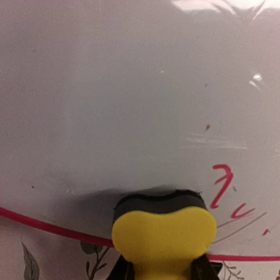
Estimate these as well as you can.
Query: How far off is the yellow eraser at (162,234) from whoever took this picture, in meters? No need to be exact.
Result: Roughly 0.07 meters from the viewpoint.
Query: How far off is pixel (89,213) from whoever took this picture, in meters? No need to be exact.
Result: Roughly 0.10 meters from the viewpoint.
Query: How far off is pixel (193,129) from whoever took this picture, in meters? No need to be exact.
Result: Roughly 0.08 meters from the viewpoint.
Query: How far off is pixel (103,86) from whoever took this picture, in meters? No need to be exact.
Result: Roughly 0.07 meters from the viewpoint.
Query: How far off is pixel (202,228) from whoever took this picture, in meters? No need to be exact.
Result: Roughly 0.07 meters from the viewpoint.
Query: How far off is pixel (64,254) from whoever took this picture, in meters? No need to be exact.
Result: Roughly 0.12 meters from the viewpoint.
